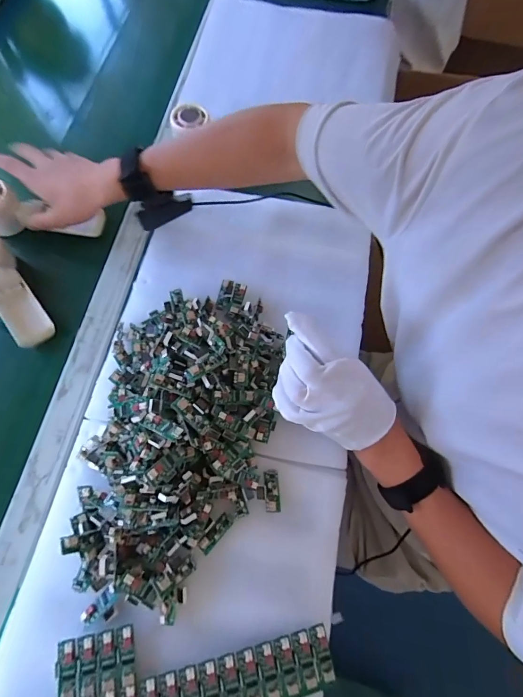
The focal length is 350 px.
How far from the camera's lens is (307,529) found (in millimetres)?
339

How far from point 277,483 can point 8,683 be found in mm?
272

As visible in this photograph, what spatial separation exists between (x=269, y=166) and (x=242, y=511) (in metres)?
0.350

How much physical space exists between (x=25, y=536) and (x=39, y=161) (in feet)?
1.421

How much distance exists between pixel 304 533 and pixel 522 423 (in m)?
0.213

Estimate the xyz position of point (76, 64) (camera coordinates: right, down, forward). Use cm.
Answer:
(-73.5, -112.8, 139.8)

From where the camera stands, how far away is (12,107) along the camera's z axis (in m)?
0.976

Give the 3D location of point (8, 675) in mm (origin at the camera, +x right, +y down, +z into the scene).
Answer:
(-210, 271, 299)

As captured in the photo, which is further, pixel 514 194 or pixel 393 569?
pixel 393 569

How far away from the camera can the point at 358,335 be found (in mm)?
402

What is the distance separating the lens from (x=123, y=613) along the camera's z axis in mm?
310

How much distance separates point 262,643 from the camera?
30.3 centimetres

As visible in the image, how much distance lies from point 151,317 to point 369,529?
17.04 inches

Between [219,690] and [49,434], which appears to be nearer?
[219,690]

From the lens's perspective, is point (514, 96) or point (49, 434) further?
point (49, 434)

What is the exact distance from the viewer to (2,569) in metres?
0.353

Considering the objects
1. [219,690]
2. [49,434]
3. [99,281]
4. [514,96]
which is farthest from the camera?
[99,281]

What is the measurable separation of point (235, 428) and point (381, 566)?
0.358 m

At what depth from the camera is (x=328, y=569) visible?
0.329 meters

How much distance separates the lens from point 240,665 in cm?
29.5

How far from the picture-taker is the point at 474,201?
22.5 centimetres

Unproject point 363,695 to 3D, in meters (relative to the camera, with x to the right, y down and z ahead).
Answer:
(0.228, 0.776, 0.797)

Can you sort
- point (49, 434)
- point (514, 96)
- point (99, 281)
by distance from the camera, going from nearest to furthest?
point (514, 96), point (49, 434), point (99, 281)
